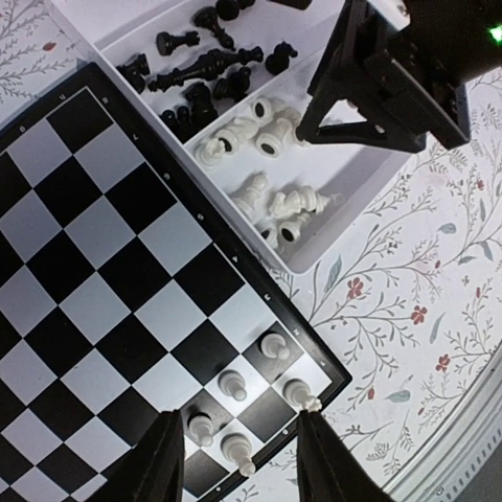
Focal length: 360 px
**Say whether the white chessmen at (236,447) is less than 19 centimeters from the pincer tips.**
Yes

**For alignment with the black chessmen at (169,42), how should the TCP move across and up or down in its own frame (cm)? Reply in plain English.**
To line the gripper up with the black chessmen at (169,42) in its own frame, it should move 4.9 centimeters left and 12.1 centimeters up.

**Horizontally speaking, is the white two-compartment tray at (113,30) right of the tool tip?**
No

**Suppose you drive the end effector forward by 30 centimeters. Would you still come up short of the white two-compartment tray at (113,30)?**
No

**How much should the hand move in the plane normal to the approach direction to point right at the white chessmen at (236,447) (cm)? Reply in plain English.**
The alignment correction needed for the white chessmen at (236,447) in the end effector's frame is 0.3 centimeters left and 11.7 centimeters down.

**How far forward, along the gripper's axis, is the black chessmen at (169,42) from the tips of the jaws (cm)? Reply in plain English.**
To be level with the black chessmen at (169,42), the gripper must still advance 19.0 centimeters.

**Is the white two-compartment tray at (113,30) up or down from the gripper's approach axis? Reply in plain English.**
To aim directly at the white two-compartment tray at (113,30), the end effector must shift, in its own frame, up.

